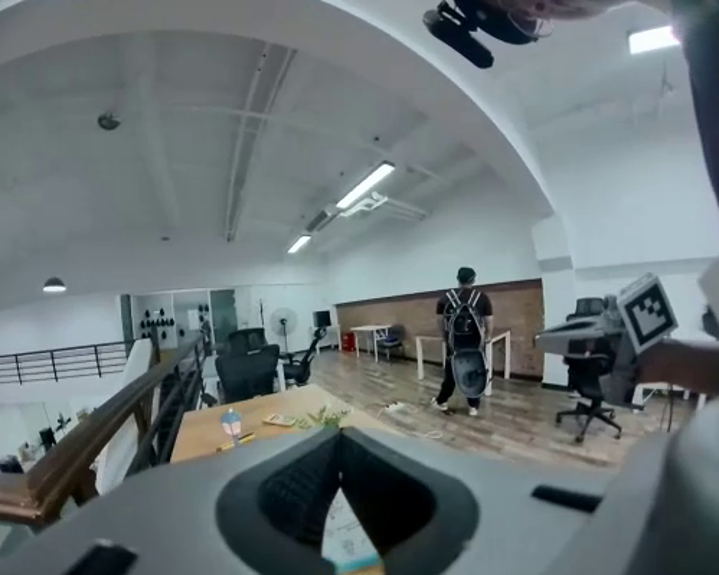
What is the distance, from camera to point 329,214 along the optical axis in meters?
3.527

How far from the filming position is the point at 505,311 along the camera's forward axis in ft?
9.836

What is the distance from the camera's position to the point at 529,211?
2641 mm

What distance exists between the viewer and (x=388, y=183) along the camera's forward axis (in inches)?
141.54

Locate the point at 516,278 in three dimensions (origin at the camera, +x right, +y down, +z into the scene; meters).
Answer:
(2.262, -0.179, 2.832)

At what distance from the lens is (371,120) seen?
2.334m

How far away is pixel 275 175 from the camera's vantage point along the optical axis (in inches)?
123.30

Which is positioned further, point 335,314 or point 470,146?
point 335,314

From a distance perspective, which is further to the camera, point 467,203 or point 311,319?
point 311,319

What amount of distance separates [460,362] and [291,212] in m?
4.200

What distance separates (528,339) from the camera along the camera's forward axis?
271.2 cm

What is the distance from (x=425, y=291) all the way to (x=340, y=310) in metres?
2.832

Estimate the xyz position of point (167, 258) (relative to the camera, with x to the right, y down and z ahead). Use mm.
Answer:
(-4559, -848, 4164)

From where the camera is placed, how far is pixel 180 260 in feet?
14.318

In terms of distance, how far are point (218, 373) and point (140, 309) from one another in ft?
19.907

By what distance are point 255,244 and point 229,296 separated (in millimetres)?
1589

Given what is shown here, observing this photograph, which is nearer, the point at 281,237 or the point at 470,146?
the point at 470,146

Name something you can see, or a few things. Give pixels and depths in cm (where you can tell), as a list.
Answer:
- pouch (347,532)
- backpack (464,340): 205.0 cm
